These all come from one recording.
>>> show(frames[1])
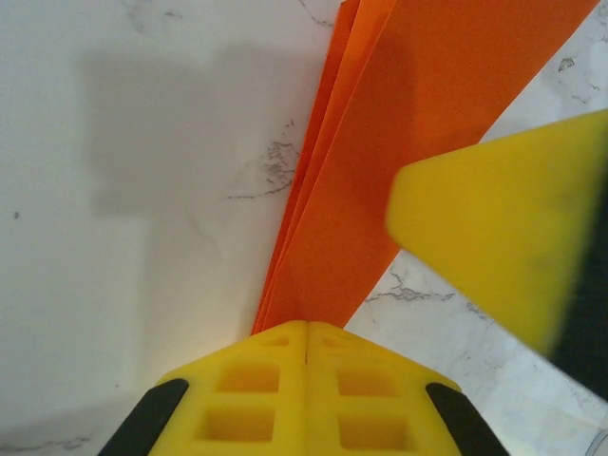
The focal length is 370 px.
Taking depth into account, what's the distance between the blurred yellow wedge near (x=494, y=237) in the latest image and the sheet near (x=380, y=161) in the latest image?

4.4cm

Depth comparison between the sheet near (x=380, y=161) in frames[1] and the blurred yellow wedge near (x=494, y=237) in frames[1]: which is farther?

the sheet

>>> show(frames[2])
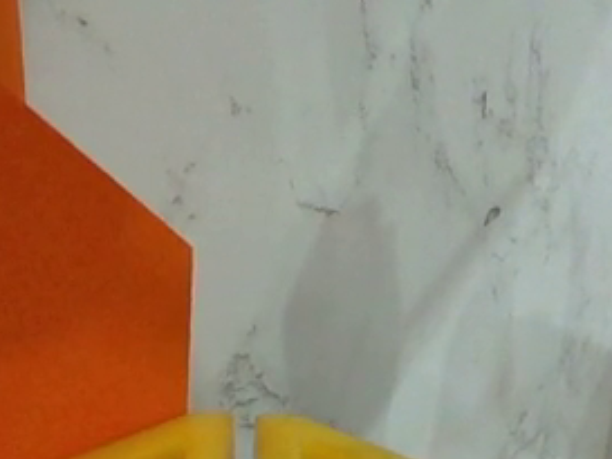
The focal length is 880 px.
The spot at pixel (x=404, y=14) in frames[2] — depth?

19.2cm

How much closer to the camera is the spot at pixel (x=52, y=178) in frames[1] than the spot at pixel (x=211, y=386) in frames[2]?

8.8cm

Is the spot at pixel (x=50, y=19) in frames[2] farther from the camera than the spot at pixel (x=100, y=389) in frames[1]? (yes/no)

yes

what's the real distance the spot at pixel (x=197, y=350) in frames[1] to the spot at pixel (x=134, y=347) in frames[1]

1.3cm

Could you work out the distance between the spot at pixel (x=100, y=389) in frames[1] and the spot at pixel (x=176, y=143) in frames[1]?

4.9cm

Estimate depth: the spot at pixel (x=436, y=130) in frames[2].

22.2cm

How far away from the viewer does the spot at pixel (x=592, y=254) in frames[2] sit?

46.0cm

